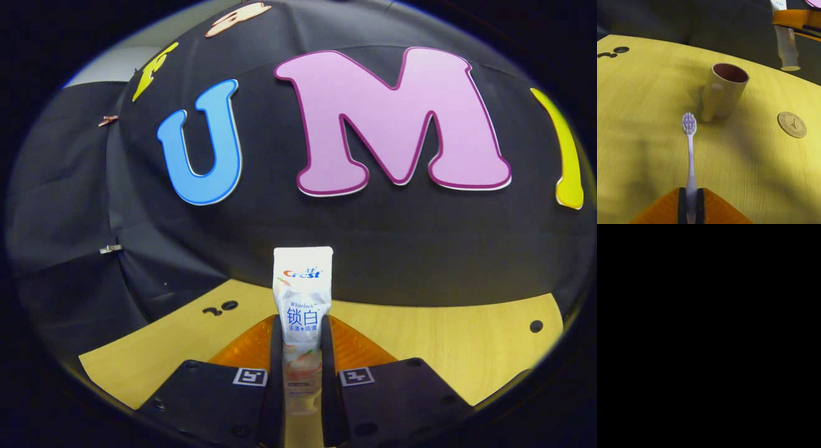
Figure out whether the coaster seen at (792, 124) or the spot at (640, 176) is nearer the camera.
Options: the coaster seen at (792, 124) | the spot at (640, 176)
the spot at (640, 176)
Figure out whether the cup seen at (725, 90) or the spot at (658, 211) is nearer the camera.
Options: the spot at (658, 211) | the cup seen at (725, 90)
the spot at (658, 211)
Figure out whether the spot at (725, 134) or the spot at (614, 151) is nearer the camera.
Options: the spot at (725, 134) | the spot at (614, 151)
the spot at (614, 151)
Figure out whether the spot at (638, 150) or the spot at (711, 26) is nearer the camera.
Options: the spot at (711, 26) | the spot at (638, 150)
the spot at (638, 150)
Checking: how far is the spot at (705, 53) from my camera right now?
Options: 58.8 cm | 29.4 cm
58.8 cm
What's the spatial distance between the coaster seen at (792, 124) and the cup seen at (725, 90)?
Options: 8.7 cm | 14.0 cm | 22.6 cm
22.6 cm
